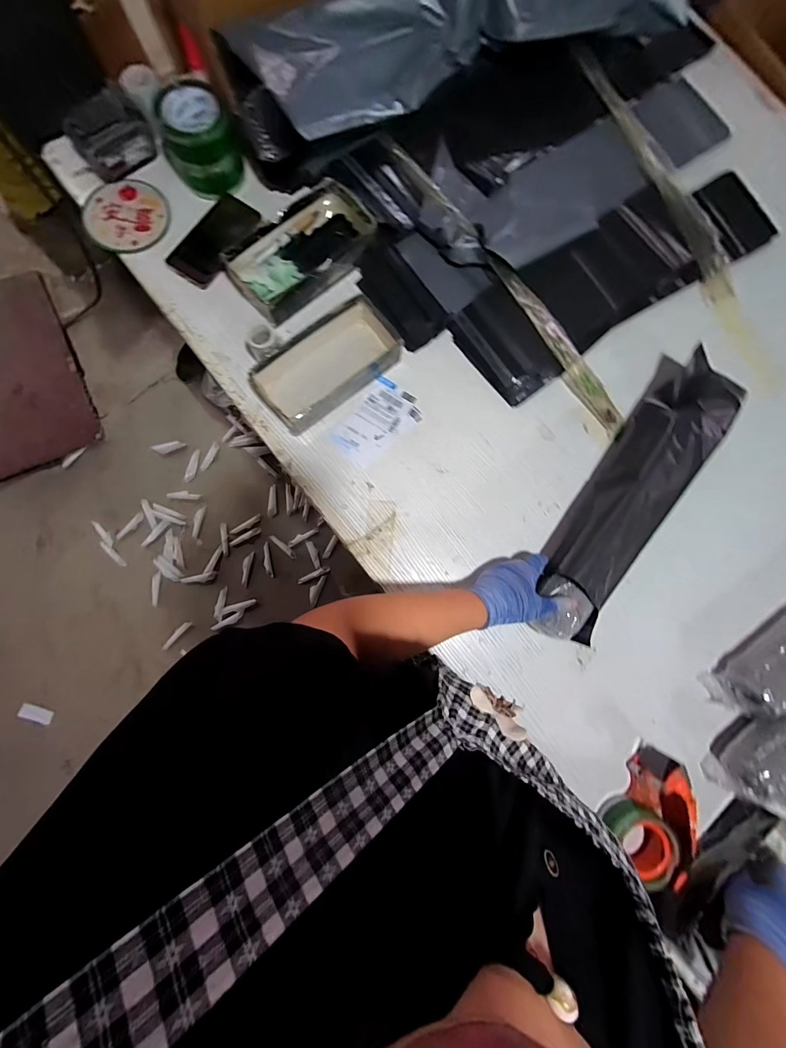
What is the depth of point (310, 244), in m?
0.555
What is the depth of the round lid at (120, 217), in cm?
59.6
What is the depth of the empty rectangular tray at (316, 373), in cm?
56.3
